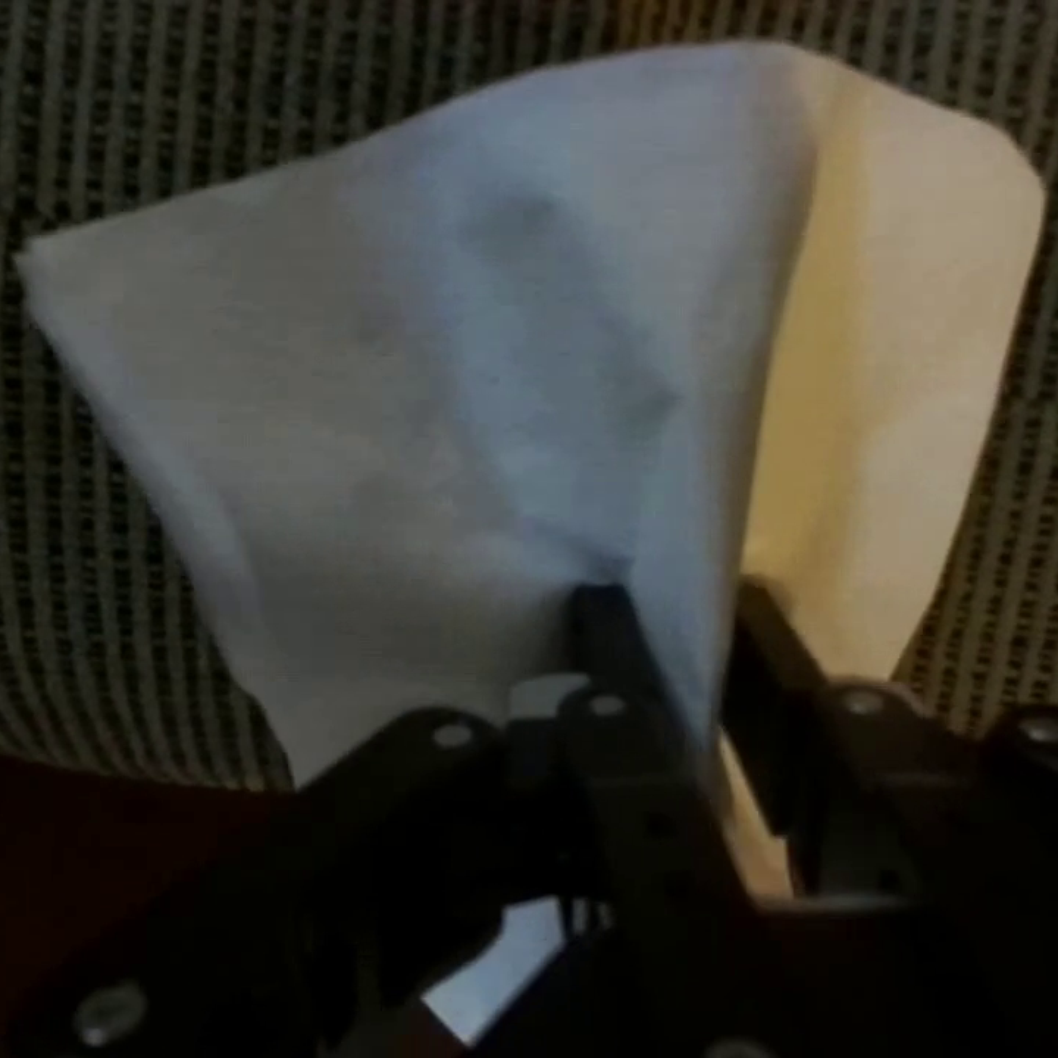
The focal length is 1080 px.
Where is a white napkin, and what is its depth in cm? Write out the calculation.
Position in the image: (576, 340)
Opposite edges: (184, 556), (1025, 274)
Size in the image = √((1025 - 184)² + (556 - 274)²) = 887 px
Physical size ≈ 13.6 cm
Distance = focal length × physical size / size in the image = 1080 × 13.6 / 887 = 16.6 cm
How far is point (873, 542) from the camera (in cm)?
17.2
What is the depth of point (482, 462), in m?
0.161
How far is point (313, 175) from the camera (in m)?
0.153
